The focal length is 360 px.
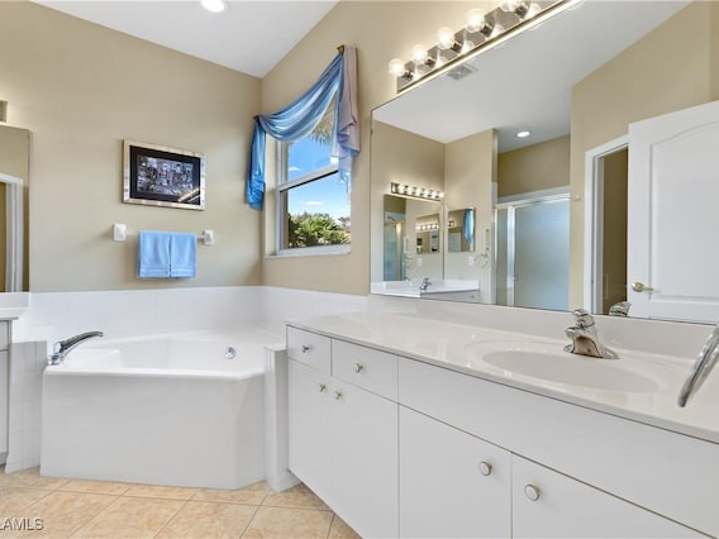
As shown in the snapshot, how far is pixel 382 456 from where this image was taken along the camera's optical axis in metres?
1.17

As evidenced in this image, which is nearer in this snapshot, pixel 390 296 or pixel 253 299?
pixel 390 296

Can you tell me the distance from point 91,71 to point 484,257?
280cm

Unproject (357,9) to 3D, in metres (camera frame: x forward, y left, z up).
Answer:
(2.08, 0.01, 1.51)

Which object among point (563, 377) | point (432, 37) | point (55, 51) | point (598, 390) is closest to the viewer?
point (598, 390)

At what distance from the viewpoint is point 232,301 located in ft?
9.76

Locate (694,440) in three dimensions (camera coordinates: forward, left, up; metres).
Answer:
(0.57, -0.53, -0.27)

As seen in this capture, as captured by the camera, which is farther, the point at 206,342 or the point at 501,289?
the point at 206,342

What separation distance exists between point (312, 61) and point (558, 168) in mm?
1939

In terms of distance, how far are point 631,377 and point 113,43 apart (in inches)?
134

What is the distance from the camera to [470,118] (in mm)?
1554

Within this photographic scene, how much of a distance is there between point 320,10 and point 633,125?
203cm

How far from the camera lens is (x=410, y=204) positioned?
183 cm

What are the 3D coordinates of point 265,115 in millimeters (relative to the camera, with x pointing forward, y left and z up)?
(2904, 765, 1248)

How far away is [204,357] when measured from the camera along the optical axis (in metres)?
2.54

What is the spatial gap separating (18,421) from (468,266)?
7.89 feet

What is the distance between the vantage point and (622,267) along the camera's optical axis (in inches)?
42.8

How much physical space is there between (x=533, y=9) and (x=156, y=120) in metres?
2.50

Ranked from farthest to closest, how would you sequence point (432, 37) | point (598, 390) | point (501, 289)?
point (432, 37)
point (501, 289)
point (598, 390)

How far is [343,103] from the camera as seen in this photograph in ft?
6.70

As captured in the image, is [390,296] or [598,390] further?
[390,296]

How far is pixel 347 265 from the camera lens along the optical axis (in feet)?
7.25

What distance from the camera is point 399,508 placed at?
1121mm
